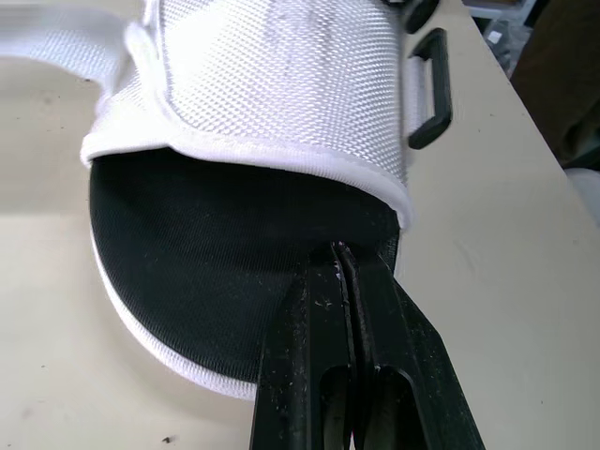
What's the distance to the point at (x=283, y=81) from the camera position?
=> around 9.1 cm
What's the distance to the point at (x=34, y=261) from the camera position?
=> around 10.9 cm
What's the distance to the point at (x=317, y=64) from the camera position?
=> around 9.3 cm
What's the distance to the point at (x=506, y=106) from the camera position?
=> around 19.1 cm
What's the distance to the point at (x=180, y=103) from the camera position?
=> around 9.1 cm
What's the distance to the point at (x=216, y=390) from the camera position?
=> around 9.1 cm
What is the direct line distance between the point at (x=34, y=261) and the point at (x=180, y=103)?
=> around 6.8 cm
